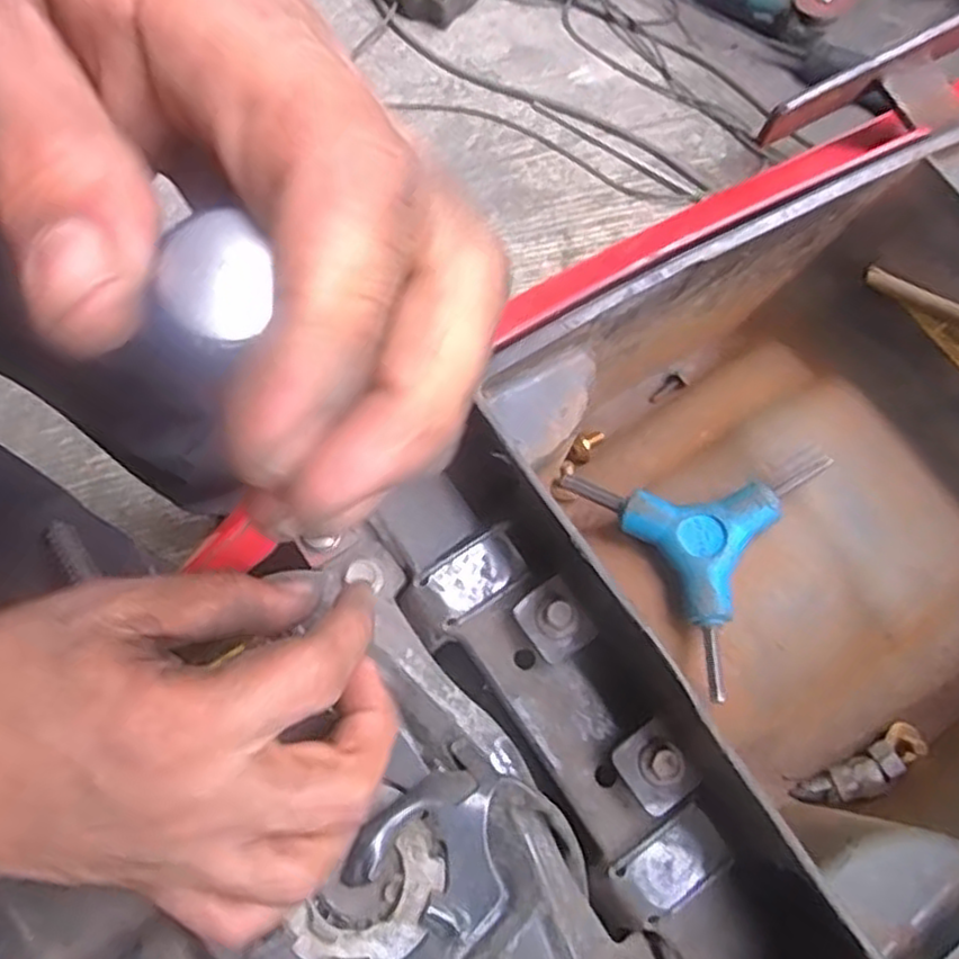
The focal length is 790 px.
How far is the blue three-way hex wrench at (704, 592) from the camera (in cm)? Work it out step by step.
Edges: (559, 476), (815, 476)
True span parallel to the image plane ≈ 9.8 cm
Span in pixels = 815 - 559 = 256 px
Depth = focal length × true span / span in pixels = 790 × 9.8 / 256 = 30.2 cm
